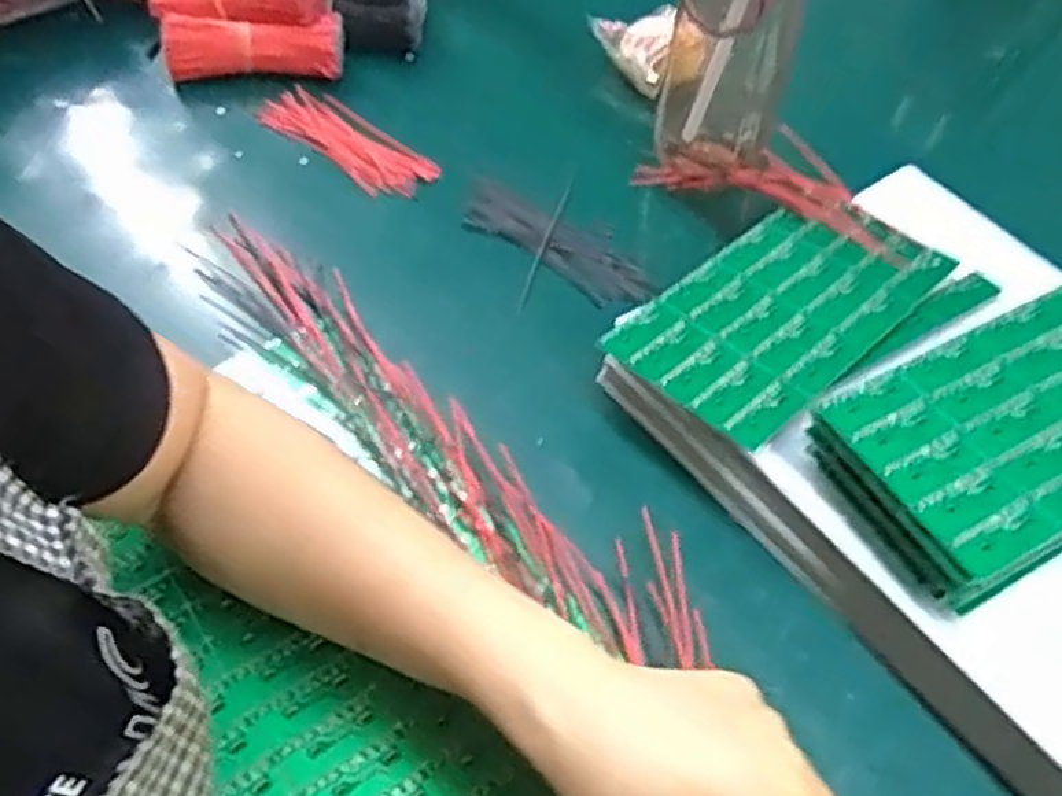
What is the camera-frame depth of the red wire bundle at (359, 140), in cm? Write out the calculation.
Edge pixels: (267, 99), (414, 194)
True size across the view ≈ 11.5 cm
Apparent size = sqrt((414 - 267)^2 + (194 - 99)^2) = 175 px
Focal length ≈ 990 px
Depth = focal length * true size / apparent size = 990 * 11.5 / 175 = 65.1 cm
